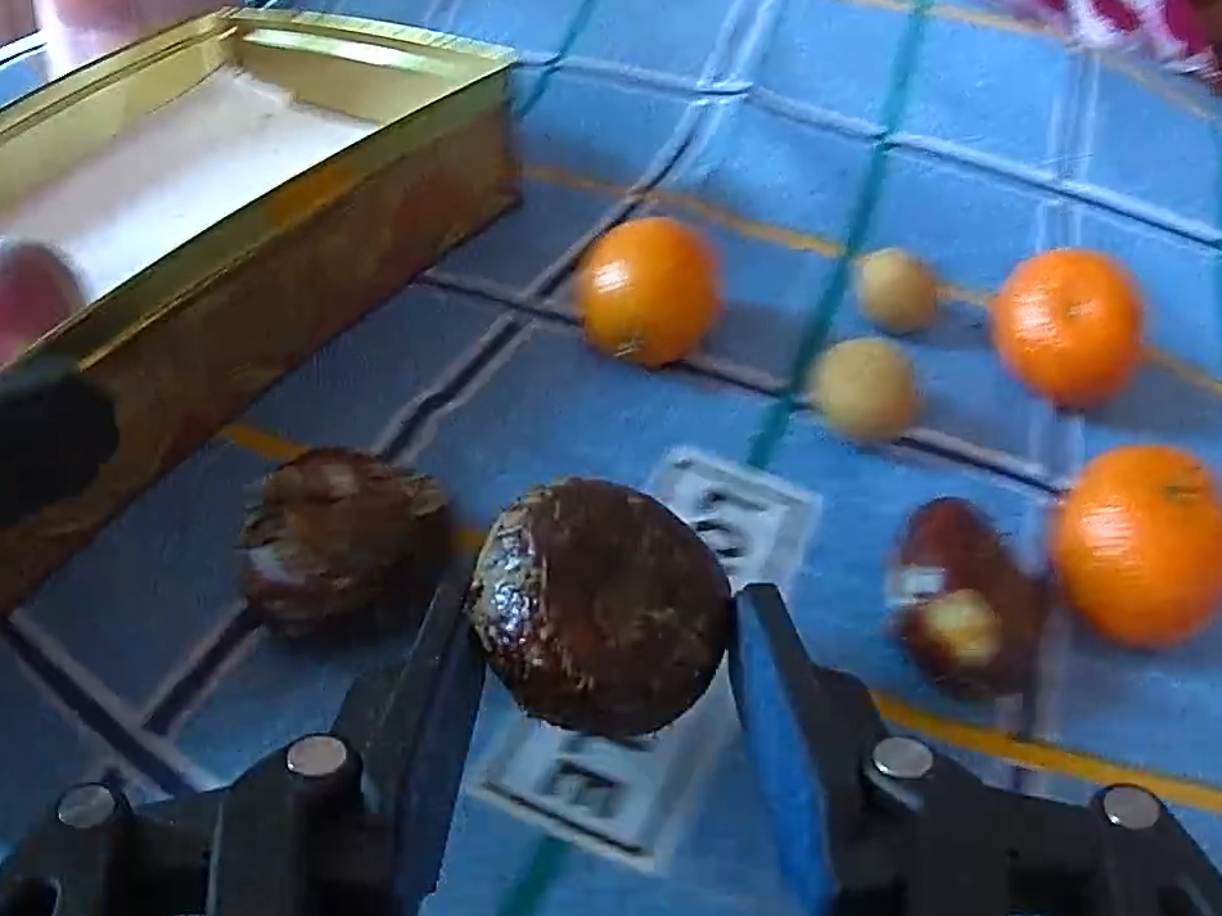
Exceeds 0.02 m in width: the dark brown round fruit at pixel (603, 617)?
yes
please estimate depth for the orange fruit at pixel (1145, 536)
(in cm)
The orange fruit at pixel (1145, 536) sits about 13 cm away.
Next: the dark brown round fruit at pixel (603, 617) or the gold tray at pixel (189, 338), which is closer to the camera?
That's the dark brown round fruit.
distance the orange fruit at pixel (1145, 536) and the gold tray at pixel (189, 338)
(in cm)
That's roughly 22 cm.
